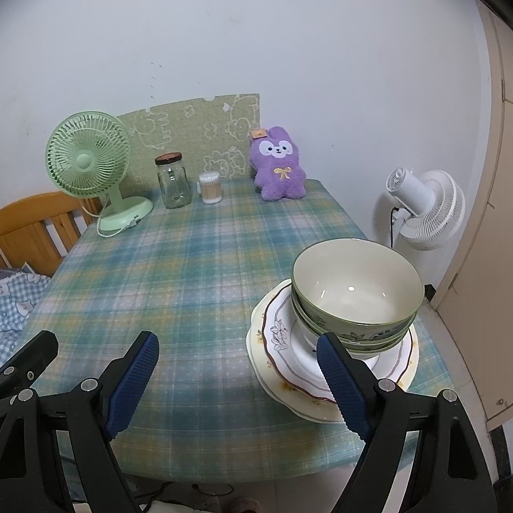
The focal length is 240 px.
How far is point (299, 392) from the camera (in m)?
0.20
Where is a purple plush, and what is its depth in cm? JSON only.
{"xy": [278, 166], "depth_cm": 57.4}
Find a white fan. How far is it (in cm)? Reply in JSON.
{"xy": [424, 209], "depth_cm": 57.1}
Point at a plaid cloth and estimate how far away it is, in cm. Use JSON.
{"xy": [180, 276], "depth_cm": 41.4}
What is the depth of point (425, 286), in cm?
114.5
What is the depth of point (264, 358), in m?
0.24
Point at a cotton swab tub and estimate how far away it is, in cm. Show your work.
Location: (210, 188)
Endpoints: (206, 172), (212, 204)
Size in the image = √((212 - 206)² + (204 - 172)²) = 33 px
Actual size ≈ 8.5 cm
Distance from the camera = focal length · actual size / size in the image = 240 · 8.5 / 33 = 61.8 cm
